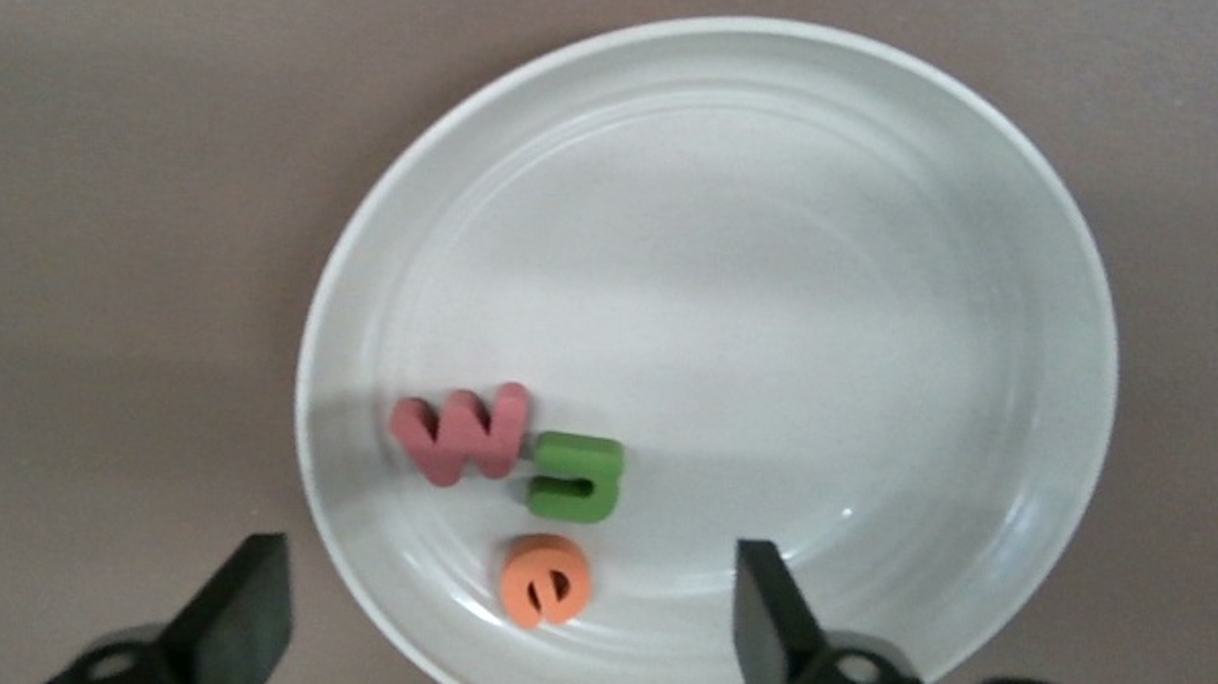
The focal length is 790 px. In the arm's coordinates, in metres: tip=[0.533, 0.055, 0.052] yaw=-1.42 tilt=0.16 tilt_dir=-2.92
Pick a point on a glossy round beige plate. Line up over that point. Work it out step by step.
Glossy round beige plate: at (832, 188)
Where the gripper would land: (526, 451)
Gap right in the picture ~ 0.077 m
Gap up in the picture ~ 0.068 m
Picture right, in the arm's axes = (cos(yaw), sin(yaw)) = (cos(-1.42), sin(-1.42)) = (0.150, -0.989)
Picture up, in the arm's axes = (-sin(yaw), cos(yaw)) = (0.989, 0.150)
Move = gap right * picture right + gap up * picture up = 0.077 * (0.150, -0.989) + 0.068 * (0.989, 0.150) = (0.079, -0.066) m
Target = tip + move = (0.533, 0.055) + (0.079, -0.066) = (0.612, -0.011) m
Distance to move = sqrt(0.079**2 + (-0.066)**2) = 0.103 m
Lined up already (within 0.02 m)? 0.103 >= 0.02, so no
